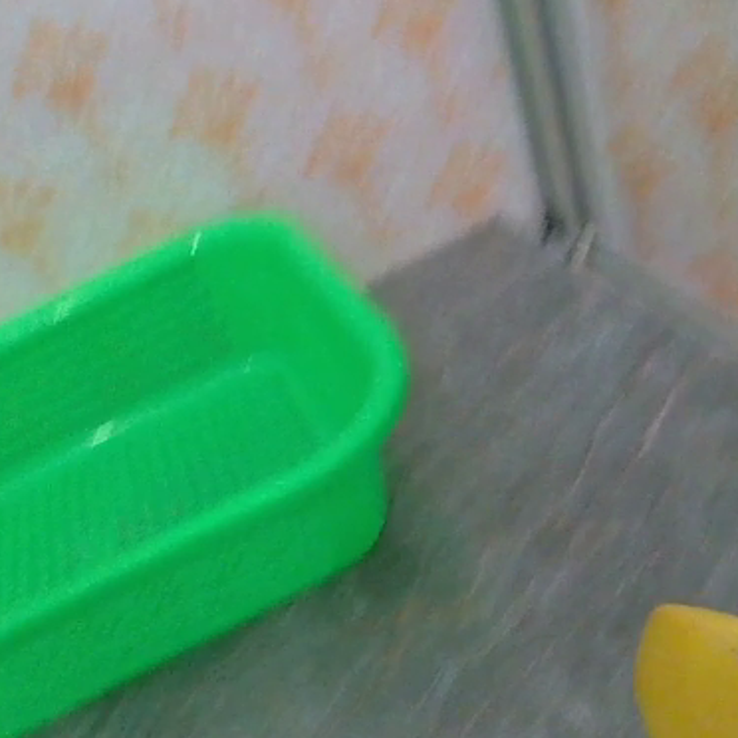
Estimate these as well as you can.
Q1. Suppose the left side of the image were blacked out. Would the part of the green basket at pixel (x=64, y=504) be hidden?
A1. yes

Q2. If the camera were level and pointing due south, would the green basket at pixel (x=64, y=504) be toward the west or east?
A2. east

